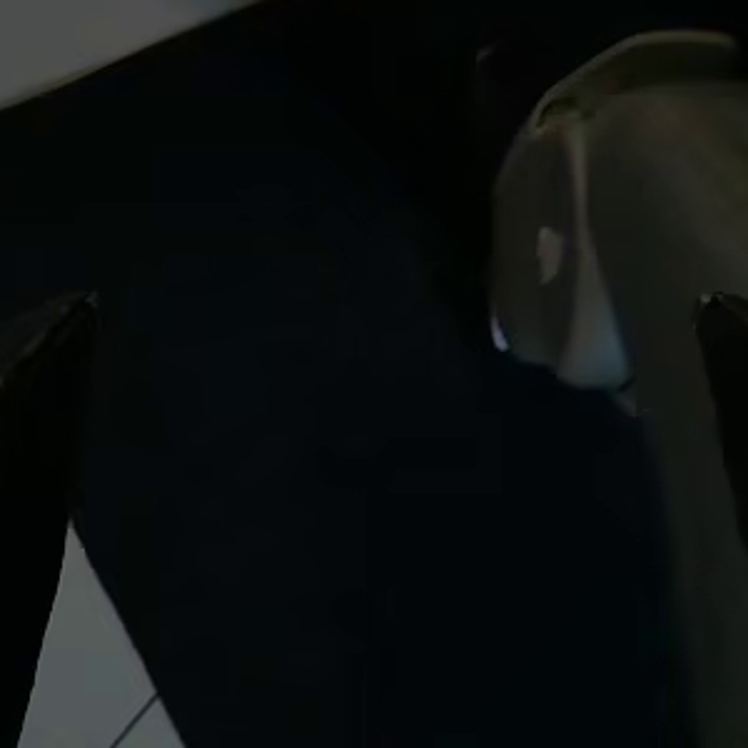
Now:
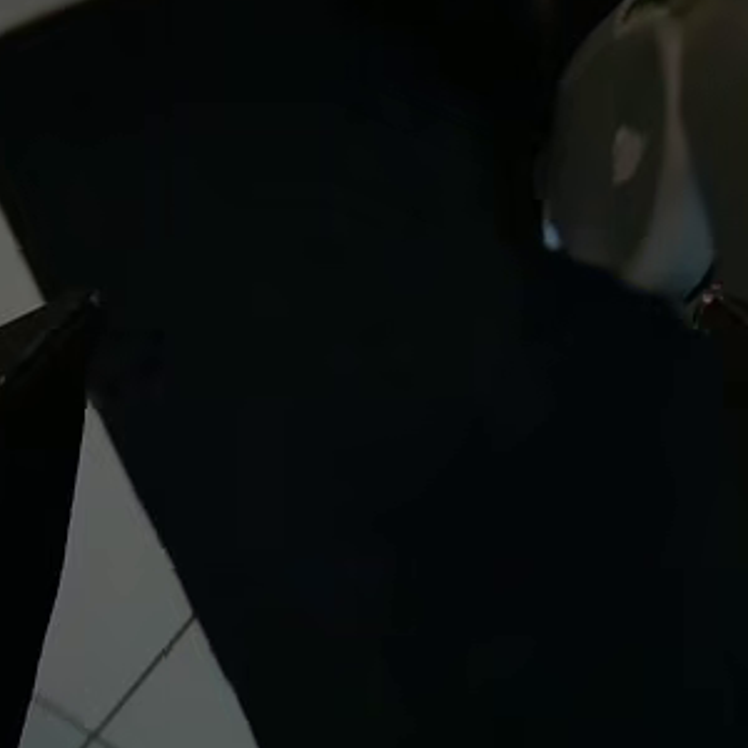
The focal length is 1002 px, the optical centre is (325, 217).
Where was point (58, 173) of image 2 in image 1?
[14, 266]
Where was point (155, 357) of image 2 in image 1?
[113, 445]
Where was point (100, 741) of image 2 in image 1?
out of view
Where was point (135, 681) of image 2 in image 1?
out of view
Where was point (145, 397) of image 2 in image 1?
[104, 484]
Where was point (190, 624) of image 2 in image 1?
[152, 703]
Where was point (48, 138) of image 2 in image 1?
[4, 232]
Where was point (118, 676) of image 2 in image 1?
out of view
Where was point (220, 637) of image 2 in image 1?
[179, 715]
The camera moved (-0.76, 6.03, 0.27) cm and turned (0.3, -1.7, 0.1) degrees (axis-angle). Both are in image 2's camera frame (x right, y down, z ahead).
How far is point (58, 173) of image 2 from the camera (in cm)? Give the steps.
Match in image 1: (14, 266)
Lens distortion: small
With the camera's turn undone = (14, 266) rotated by (-0.3, 1.7, -0.1) degrees = (46, 271)
Shift in y = 271 - 173 = 98 px
Pixels from centre = 271 - 217 = 54 px
Depth = (focal length × move down - pixels from centre × move ahead) / shift = (1002 × 6.03 - 54 × 0.27) / 98 = (6042.06 - 14.58) / 98 = 6027.48 / 98 = 61.5 cm
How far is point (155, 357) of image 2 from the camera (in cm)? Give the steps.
Match in image 1: (113, 445)
Lens distortion: small
With the camera's turn undone = (113, 445) rotated by (-0.3, 1.7, -0.1) degrees = (144, 450)
Shift in y = 450 - 357 = 93 px
Pixels from centre = 450 - 217 = 233 px
Depth = (focal length × move down - pixels from centre × move ahead) / shift = (1002 × 6.03 - 233 × 0.27) / 93 = (6042.06 - 62.91) / 93 = 5979.15 / 93 = 64.3 cm
